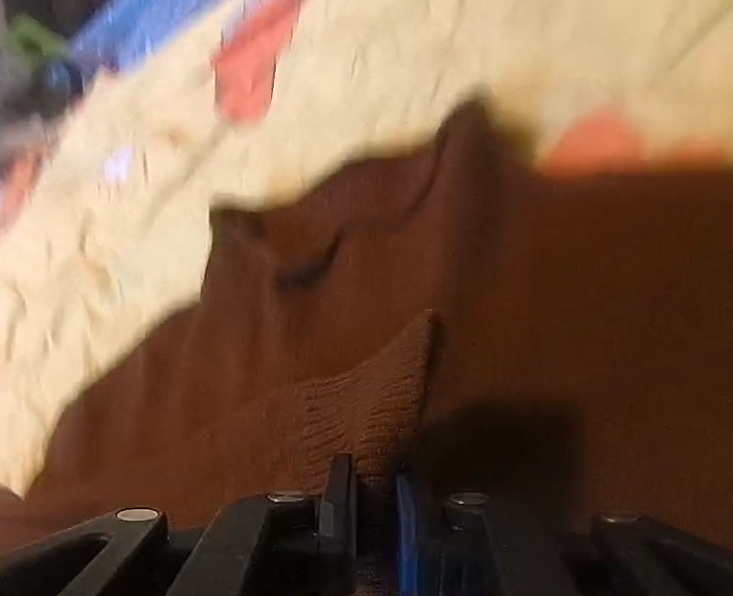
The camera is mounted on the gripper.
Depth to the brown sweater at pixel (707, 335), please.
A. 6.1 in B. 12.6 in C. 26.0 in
A.
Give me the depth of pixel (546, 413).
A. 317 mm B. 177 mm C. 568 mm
B.
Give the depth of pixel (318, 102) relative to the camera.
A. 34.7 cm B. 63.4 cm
A.
